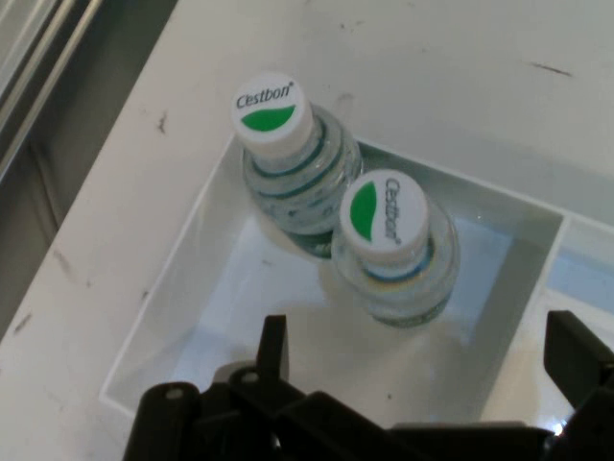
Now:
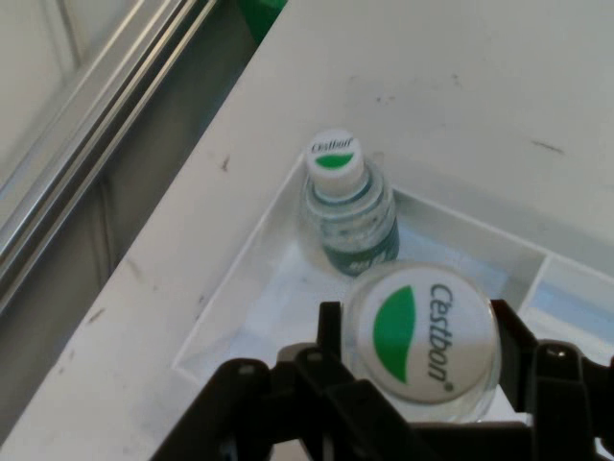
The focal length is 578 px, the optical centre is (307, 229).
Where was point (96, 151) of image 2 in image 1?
[12, 121]
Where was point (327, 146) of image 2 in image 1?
[258, 98]
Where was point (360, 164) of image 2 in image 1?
[306, 120]
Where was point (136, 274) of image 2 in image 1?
[65, 268]
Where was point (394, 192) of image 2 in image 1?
[362, 147]
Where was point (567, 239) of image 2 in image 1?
[585, 186]
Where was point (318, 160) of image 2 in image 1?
[245, 120]
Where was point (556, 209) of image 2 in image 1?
[570, 150]
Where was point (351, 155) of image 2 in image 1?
[292, 108]
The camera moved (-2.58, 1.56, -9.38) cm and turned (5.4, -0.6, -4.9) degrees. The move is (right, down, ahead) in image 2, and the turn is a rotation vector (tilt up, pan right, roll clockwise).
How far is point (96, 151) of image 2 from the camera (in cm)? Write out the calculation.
In image 1: (12, 121)
Lens distortion: small
Corrected for the turn = (12, 121) rotated by (-5.4, 0.6, 4.9) degrees = (32, 153)
Disparity in x = 32 - 96 = -64 px
Pixels from centre = 32 - 307 = -275 px
Depth = (focal length * move right - pixels from centre * move ahead) / disparity = (578 * (-2.58) - (-275) * (-9.38)) / (-64) = (-1491.24 - 2579.5) / (-64) = -4070.74 / (-64) = 63.6 cm
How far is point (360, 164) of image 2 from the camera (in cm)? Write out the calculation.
In image 1: (306, 120)
Lens distortion: small
Corrected for the turn = (306, 120) rotated by (-5.4, 0.6, 4.9) degrees = (319, 176)
Disparity in x = 319 - 360 = -41 px
Pixels from centre = 319 - 307 = 12 px
Depth = (focal length * move right - pixels from centre * move ahead) / disparity = (578 * (-2.58) - 12 * (-9.38)) / (-41) = (-1491.24 - (-112.56)) / (-41) = -1378.68 / (-41) = 33.6 cm
